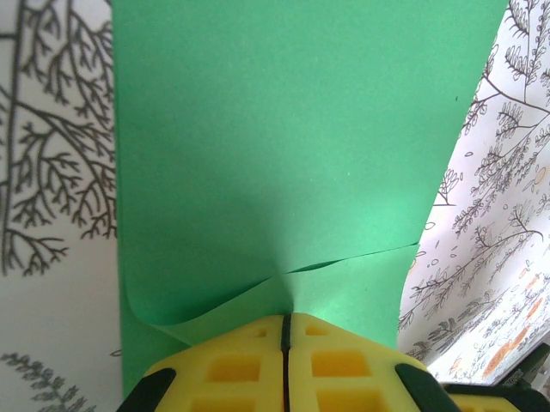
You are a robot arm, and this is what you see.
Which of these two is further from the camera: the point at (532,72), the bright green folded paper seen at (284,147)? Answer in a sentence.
In this photo, of the point at (532,72) and the bright green folded paper seen at (284,147), the more distant one is the point at (532,72).

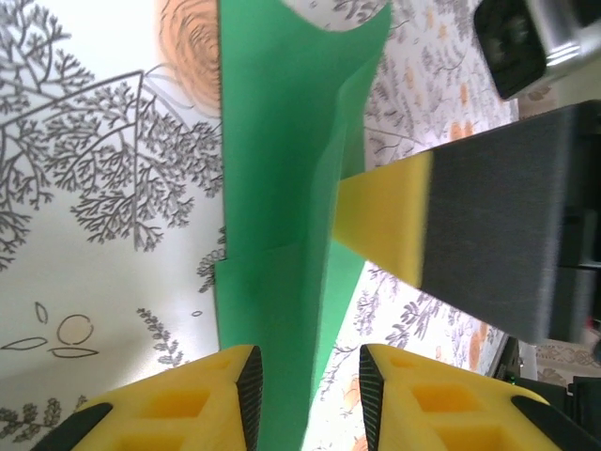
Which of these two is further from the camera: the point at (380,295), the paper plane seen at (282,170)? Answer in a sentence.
In this photo, of the point at (380,295) and the paper plane seen at (282,170), the more distant one is the point at (380,295).

